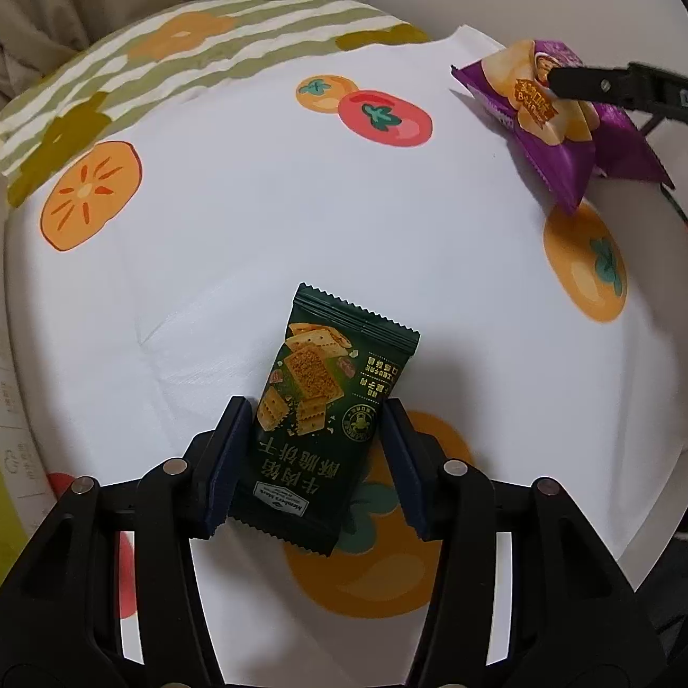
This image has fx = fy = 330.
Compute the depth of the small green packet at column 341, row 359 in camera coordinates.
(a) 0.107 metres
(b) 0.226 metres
a
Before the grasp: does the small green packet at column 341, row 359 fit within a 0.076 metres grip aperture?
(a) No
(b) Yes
b
